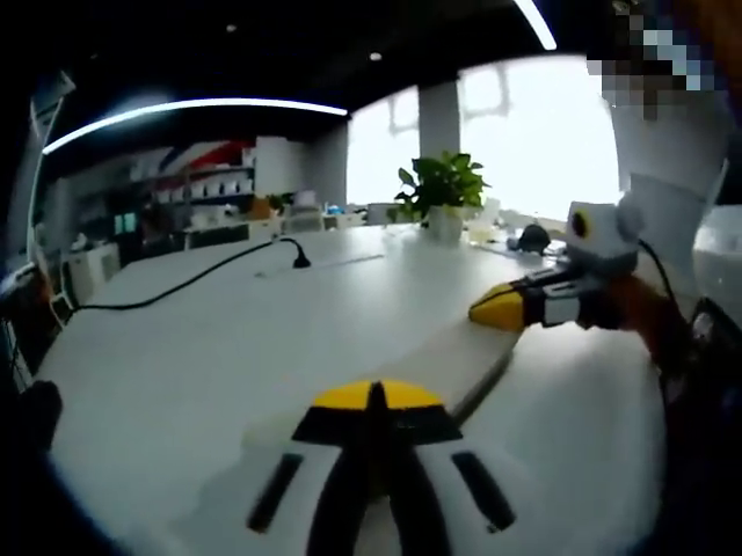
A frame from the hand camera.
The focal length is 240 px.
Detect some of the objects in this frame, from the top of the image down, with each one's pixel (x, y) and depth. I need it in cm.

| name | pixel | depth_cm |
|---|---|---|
| white cabinet | [278, 161] | 449.1 |
| green potted plant | [450, 183] | 87.7 |
| green potted plant | [277, 203] | 289.8 |
| white cabinet | [350, 219] | 328.1 |
| white cabinet | [260, 231] | 254.8 |

